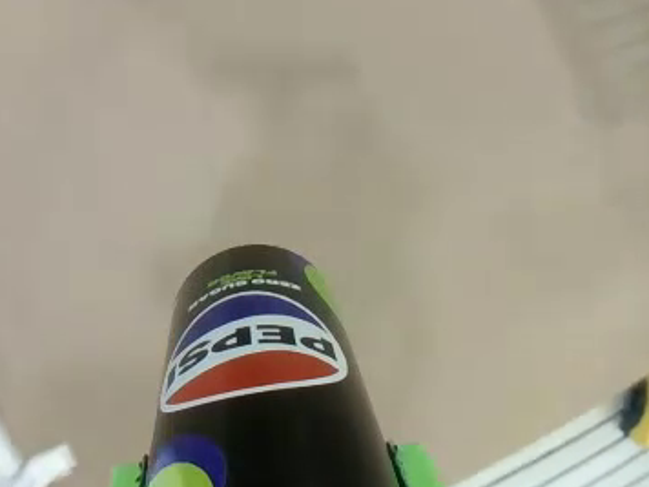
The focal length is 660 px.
The point at [520, 99] is at a depth of 402 millimetres.
From the lens, the black can at pixel [256, 414] is about 122 millimetres away.
The point at [620, 104] appears at a camera distance of 411 millimetres.
The distance from the camera to the point at [420, 245] is 406 millimetres.
In camera coordinates, the point at [110, 194] has a depth of 378 millimetres.
The point at [454, 103] has a depth from the camera of 397 millimetres.
The direct distance between the point at [420, 245] and the black can at pixel [256, 414] works out to 295 millimetres.
